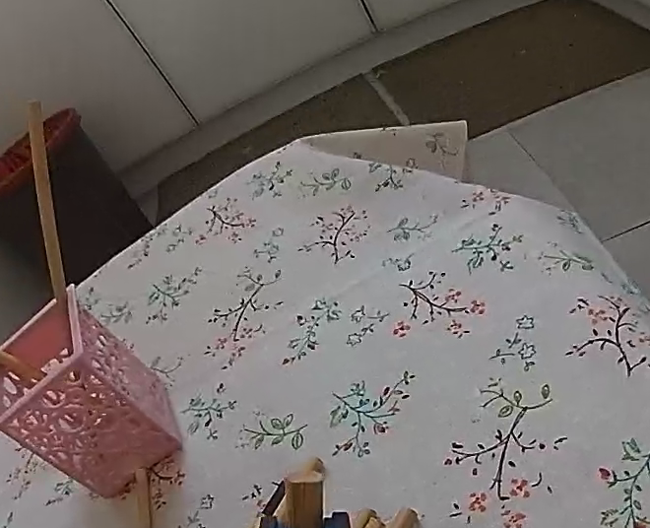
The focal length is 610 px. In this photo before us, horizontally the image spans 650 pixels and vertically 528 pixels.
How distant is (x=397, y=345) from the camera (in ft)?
1.107

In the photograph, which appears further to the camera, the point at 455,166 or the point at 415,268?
the point at 455,166

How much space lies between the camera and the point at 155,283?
481 millimetres

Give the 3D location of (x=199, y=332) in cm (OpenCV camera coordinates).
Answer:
(-8.9, 4.7, 42.3)

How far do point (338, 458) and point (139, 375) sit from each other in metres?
0.146

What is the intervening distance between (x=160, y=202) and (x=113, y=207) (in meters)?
0.192

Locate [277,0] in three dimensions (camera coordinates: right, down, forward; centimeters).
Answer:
(-8.5, -50.6, 107.6)

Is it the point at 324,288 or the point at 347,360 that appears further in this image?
the point at 324,288

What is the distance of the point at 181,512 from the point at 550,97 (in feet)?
2.774

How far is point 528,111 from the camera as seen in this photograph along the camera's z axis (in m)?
0.903

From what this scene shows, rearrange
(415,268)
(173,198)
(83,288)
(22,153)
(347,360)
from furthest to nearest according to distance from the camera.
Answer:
(173,198) → (22,153) → (83,288) → (415,268) → (347,360)

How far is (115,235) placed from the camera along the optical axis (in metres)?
1.042

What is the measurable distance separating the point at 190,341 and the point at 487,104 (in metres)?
0.727

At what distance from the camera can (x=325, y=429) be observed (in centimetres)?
31.8

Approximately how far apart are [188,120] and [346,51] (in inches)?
13.51

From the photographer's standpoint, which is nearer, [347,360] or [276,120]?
[347,360]

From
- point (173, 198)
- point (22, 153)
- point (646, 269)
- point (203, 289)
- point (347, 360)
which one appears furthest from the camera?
point (173, 198)

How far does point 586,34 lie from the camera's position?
3.295ft

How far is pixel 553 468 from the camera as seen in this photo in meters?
0.245

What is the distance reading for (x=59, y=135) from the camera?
0.915m

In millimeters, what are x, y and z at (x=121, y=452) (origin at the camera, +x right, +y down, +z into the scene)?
(-123, 110, 338)

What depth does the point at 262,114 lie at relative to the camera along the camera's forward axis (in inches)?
48.56

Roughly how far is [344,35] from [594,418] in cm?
104.2
